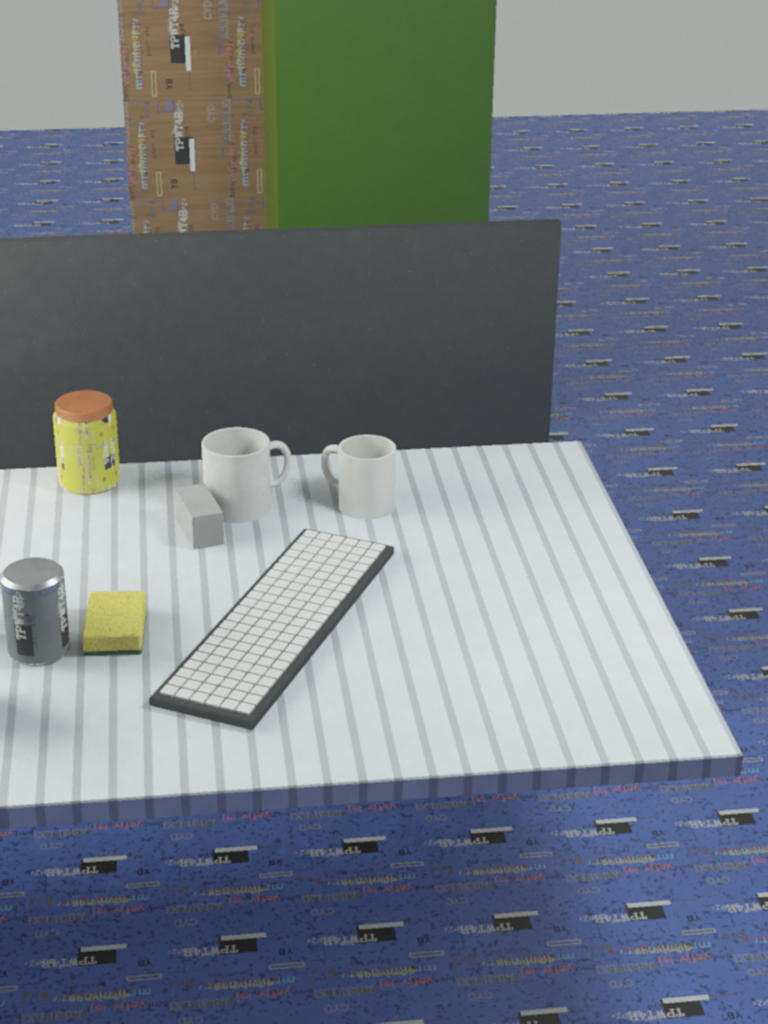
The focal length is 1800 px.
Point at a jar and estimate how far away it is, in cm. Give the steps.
Pixel: (86, 442)
Edge pixels: (82, 391), (91, 494)
Apparent size = sqrt((91 - 82)^2 + (494 - 391)^2) = 103 px
Physical size: about 14.2 cm
Depth = focal length * physical size / apparent size = 1800 * 14.2 / 103 = 248.2 cm
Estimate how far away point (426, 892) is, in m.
2.850
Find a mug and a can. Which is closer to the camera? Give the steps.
Mug: at (241, 472), depth: about 239.7 cm
Can: at (35, 611), depth: about 207.7 cm
Depths: 207.7 < 239.7
Closer to the camera: can
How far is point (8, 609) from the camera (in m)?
2.086
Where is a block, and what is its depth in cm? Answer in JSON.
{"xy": [199, 516], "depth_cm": 234.5}
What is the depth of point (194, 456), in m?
2.869
